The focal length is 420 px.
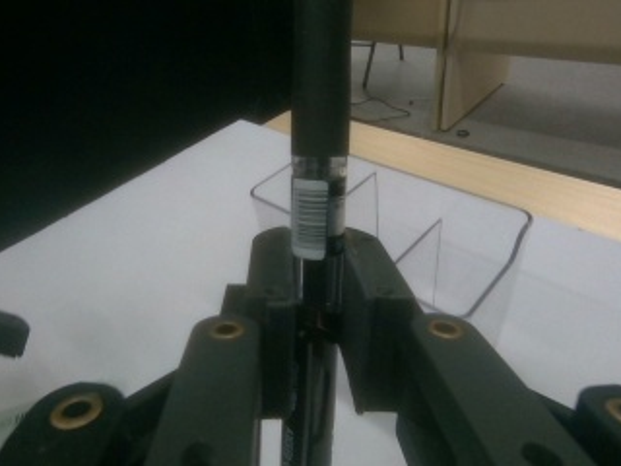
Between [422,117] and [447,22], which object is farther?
[422,117]

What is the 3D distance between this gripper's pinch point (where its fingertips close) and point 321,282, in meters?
0.029

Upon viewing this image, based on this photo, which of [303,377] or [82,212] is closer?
[303,377]

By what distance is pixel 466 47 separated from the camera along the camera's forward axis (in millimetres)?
1579

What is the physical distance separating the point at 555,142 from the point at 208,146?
1.562 meters

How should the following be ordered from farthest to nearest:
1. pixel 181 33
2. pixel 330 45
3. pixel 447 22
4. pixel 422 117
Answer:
pixel 422 117, pixel 447 22, pixel 181 33, pixel 330 45

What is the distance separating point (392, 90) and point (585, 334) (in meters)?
2.022

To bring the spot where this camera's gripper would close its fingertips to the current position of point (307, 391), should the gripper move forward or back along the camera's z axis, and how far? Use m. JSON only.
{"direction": "back", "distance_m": 0.028}

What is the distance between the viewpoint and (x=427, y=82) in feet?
7.036

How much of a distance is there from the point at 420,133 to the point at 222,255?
1576 millimetres

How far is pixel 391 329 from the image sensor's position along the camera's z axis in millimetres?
72

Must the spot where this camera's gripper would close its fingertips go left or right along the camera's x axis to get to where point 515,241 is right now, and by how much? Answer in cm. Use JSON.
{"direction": "right", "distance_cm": 9.5}

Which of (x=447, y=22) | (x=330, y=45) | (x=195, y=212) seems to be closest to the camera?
(x=330, y=45)

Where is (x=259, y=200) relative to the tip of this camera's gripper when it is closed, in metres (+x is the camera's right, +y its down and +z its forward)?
(-0.027, -0.024, 0.114)

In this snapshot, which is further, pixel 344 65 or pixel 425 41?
pixel 425 41

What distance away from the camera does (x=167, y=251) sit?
14.23 inches

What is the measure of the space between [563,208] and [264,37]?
37.45 inches

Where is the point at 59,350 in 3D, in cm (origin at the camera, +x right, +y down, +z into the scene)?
(-18.1, 8.5, 28.9)

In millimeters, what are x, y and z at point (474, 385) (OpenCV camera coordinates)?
(21, 20, 56)

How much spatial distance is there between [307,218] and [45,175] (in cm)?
74.2

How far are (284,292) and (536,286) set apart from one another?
0.882 feet

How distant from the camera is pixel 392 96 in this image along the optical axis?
206.7 cm

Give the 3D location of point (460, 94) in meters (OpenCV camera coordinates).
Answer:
(0.606, -0.564, 1.763)

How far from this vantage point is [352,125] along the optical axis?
0.545 metres

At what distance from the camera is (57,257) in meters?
0.372

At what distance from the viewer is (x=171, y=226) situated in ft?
1.276

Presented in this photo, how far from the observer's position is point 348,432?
0.229 m
